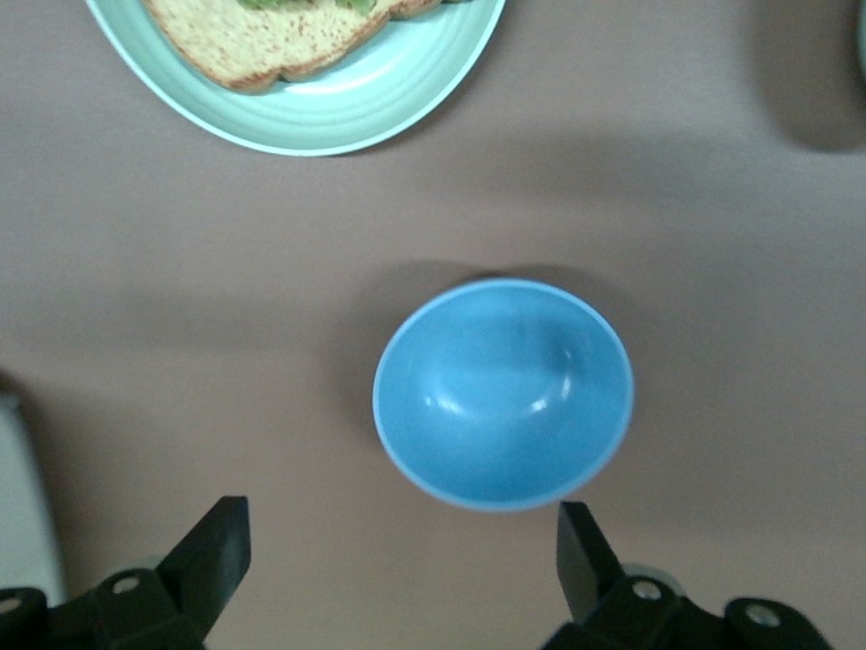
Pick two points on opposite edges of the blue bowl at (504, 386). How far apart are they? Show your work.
Actual size ≈ 13.4 cm
Edges: (374, 395), (632, 395)
Size in the image = 632 − 374 = 258 px
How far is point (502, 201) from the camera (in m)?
0.291
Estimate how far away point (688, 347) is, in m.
0.321
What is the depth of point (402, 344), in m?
0.275
